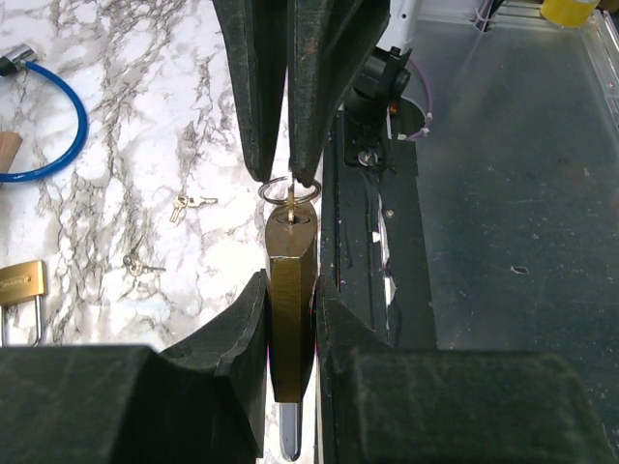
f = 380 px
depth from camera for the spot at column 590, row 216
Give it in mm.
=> 584 millimetres
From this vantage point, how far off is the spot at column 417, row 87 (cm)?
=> 66.6 centimetres
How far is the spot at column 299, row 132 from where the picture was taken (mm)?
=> 111 millimetres
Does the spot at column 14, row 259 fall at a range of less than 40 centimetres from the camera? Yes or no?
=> No
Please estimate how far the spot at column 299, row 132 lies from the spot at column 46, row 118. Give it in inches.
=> 24.5 inches
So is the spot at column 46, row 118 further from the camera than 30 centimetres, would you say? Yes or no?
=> Yes
